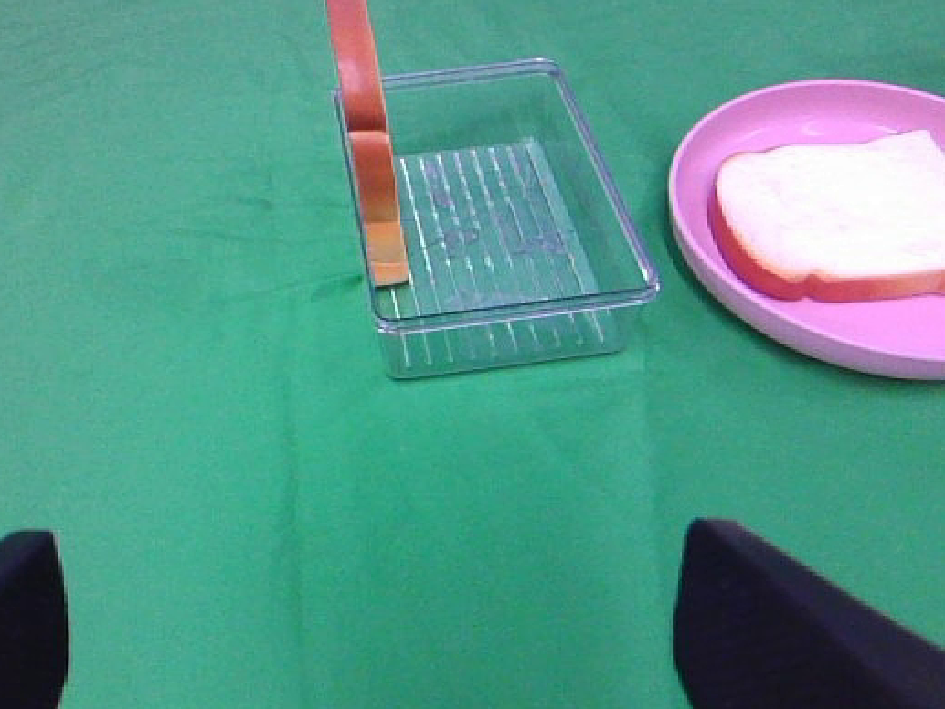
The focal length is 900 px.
(1) Teleop check — nudging the hand 27 cm forward, would it still be short of the bread at pixel (819, 222)?
1. Yes
2. No
Solution: 1
(2) Tool tip moves 70 cm along its heading. Still short of the plate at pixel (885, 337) afterwards?
1. Yes
2. No
Solution: 2
(3) Sideways move to line up with the plate, please.
1. 26 cm to the right
2. 26 cm to the left
Solution: 1
